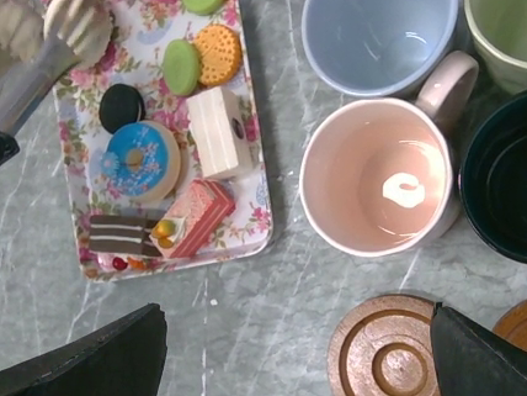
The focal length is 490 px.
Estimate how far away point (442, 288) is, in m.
0.342
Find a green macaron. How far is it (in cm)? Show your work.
Location: (180, 57)
Opposite edges: (181, 40), (181, 95)
Apparent span = 95 - 40 = 55 px
Physical span ≈ 4.4 cm
Depth = focal length · physical span / apparent span = 490 · 4.4 / 55 = 39.2 cm
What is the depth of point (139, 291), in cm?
45.3
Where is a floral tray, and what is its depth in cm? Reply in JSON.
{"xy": [150, 16], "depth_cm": 42.9}
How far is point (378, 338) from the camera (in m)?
0.353
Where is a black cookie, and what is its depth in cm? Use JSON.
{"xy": [123, 103], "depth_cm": 42.8}
